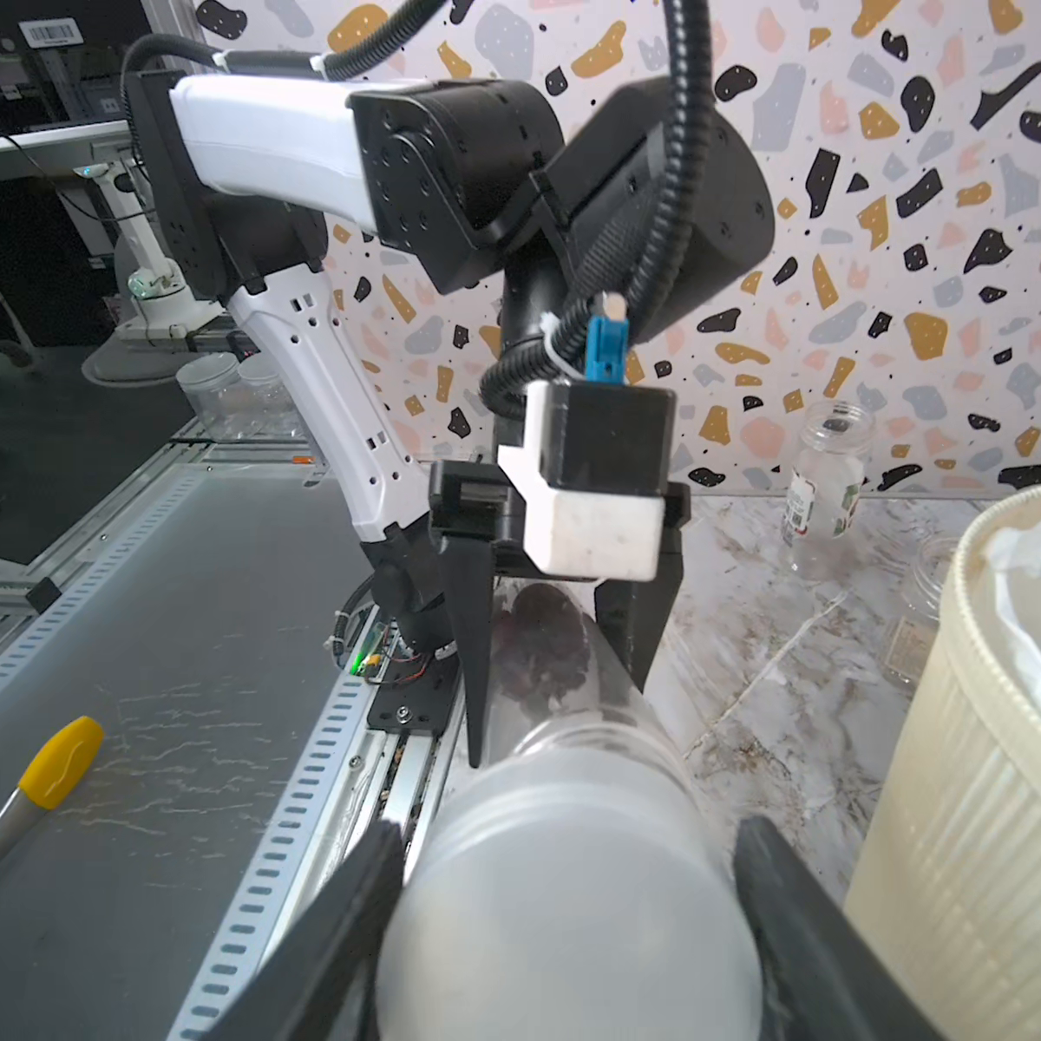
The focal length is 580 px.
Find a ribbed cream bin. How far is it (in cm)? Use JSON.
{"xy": [973, 905], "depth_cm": 20.2}
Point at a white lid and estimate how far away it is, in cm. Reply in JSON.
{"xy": [215, 366], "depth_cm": 89.5}
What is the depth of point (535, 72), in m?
0.579
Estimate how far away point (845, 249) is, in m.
0.633
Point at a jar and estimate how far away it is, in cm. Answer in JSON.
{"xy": [828, 471], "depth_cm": 54.8}
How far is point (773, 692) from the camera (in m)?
0.512
